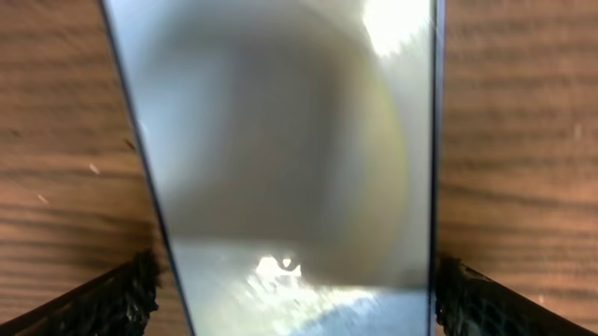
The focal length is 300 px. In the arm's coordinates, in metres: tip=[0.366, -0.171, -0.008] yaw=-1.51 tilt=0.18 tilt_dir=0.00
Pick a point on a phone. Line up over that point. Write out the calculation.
Phone: pixel (281, 88)
Spot straight below the gripper: (296, 275)
Offset right in the picture ≈ -0.004 m
Offset up in the picture ≈ 0.056 m
Picture right, in the arm's axes = (cos(yaw), sin(yaw)) = (cos(-1.51), sin(-1.51)) = (0.061, -0.998)
Picture up, in the arm's axes = (-sin(yaw), cos(yaw)) = (0.998, 0.061)
Move = offset right * picture right + offset up * picture up = -0.004 * (0.061, -0.998) + 0.056 * (0.998, 0.061) = (0.056, 0.007) m
New position = tip + move = (0.366, -0.171) + (0.056, 0.007) = (0.422, -0.164) m
Length of the move = sqrt(0.056^2 + 0.007^2) = 0.056 m
Lined up to begin with (within 0.02 m)? 0.056 >= 0.02, so no
